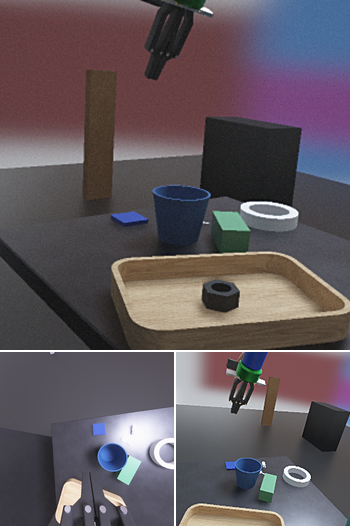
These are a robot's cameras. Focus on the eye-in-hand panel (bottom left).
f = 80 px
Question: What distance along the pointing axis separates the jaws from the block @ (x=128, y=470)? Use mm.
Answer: About 153 mm.

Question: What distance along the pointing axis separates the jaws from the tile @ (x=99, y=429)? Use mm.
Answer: About 257 mm.

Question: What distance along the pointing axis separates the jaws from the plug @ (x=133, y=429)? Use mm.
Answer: About 233 mm.

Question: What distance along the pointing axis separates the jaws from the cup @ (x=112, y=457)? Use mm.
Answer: About 206 mm.

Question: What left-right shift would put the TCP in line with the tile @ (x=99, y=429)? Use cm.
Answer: 7 cm right to line up with the tile @ (x=99, y=429).

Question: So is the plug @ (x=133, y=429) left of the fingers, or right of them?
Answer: From what I can see, right.

